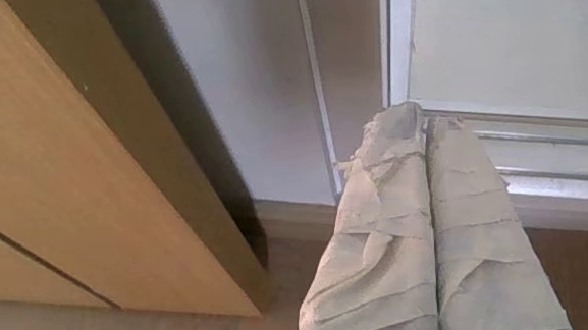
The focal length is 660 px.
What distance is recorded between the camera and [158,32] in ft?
1.44

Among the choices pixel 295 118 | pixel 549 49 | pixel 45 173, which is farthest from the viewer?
pixel 549 49

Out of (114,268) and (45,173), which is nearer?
(45,173)

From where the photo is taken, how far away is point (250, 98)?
510 mm

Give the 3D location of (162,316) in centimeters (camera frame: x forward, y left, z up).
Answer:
(72.4, 13.7, -16.1)

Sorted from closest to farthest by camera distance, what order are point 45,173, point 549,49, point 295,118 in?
1. point 45,173
2. point 295,118
3. point 549,49

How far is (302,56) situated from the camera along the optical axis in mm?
460

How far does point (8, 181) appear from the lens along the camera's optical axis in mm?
401

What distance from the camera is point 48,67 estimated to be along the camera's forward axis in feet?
0.91

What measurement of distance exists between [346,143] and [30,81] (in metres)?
0.33

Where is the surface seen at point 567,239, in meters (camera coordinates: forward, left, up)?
(0.708, -0.302, -0.082)

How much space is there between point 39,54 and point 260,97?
0.822 ft

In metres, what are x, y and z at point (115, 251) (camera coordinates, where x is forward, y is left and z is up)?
(0.514, 0.132, -0.064)

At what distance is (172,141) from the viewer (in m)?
0.41

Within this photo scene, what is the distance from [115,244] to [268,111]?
0.15 m

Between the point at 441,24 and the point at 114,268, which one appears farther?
the point at 441,24

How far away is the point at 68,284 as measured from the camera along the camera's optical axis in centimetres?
63.2

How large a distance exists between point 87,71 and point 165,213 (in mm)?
145

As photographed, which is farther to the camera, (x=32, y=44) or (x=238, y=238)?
(x=238, y=238)

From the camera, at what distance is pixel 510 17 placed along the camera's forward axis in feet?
2.45

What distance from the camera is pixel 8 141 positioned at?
349 millimetres

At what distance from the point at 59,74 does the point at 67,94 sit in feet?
0.06

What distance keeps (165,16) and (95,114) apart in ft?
0.44
